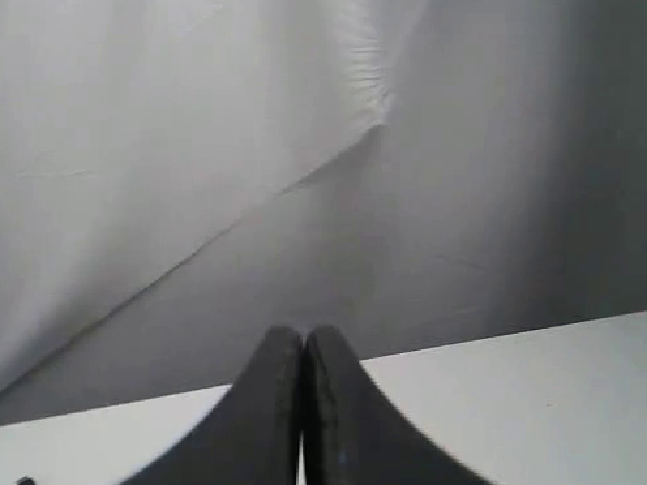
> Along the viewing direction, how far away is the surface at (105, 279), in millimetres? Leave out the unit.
915
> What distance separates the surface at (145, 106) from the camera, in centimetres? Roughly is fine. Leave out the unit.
82
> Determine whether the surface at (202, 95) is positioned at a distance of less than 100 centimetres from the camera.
Yes.
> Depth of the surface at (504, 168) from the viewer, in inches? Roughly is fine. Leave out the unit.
33
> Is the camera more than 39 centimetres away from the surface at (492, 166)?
Yes.
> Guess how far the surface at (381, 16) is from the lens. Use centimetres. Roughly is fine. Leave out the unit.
77
